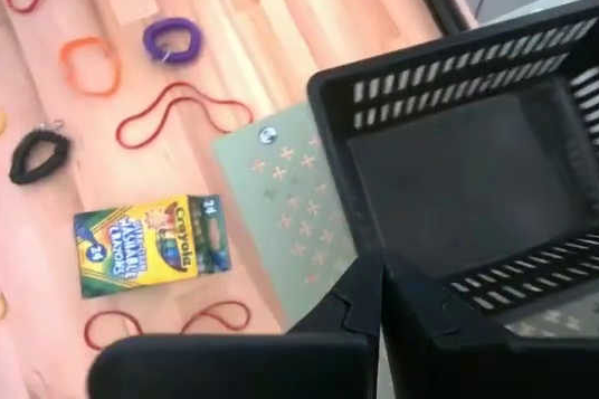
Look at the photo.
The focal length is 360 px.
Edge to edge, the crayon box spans 6.8 cm.
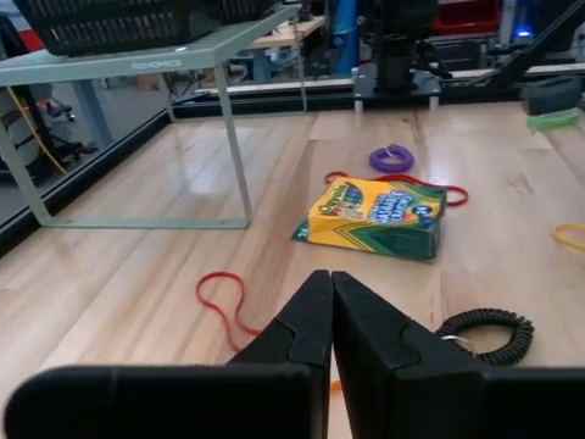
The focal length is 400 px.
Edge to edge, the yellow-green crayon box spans 10.0 cm.
